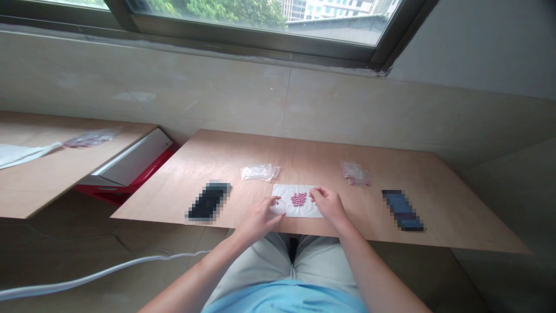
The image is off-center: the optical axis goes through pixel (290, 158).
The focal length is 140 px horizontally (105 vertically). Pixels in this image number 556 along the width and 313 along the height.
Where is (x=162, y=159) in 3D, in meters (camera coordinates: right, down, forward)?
(-0.644, 0.007, 0.714)

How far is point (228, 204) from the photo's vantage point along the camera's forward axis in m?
0.432

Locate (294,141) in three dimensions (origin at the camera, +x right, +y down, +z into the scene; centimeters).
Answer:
(2.3, -11.5, 70.6)

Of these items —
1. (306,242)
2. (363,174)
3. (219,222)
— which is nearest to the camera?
(219,222)

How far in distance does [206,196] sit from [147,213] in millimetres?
161

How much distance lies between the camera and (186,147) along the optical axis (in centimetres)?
59.9

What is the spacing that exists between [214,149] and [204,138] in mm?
112

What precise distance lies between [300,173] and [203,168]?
14.26 inches

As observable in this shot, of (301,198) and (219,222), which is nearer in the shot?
(219,222)

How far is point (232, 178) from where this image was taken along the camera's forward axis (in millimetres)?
506

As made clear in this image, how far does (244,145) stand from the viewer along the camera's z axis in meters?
0.643

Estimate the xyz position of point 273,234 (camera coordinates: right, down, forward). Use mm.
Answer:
(-52, 314, 439)

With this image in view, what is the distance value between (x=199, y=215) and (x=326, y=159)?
51.3 cm

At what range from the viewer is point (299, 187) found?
0.505m

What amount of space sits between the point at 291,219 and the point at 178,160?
49.8 cm

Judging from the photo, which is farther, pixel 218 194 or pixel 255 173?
pixel 255 173

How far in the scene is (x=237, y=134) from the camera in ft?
2.288

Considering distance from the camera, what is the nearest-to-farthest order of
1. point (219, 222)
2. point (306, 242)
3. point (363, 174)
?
point (219, 222)
point (306, 242)
point (363, 174)

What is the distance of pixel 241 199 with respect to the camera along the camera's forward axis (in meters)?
0.450

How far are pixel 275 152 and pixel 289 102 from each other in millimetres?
272

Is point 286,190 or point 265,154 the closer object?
point 286,190

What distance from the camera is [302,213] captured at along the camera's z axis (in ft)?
1.431

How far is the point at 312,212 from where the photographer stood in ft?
1.448
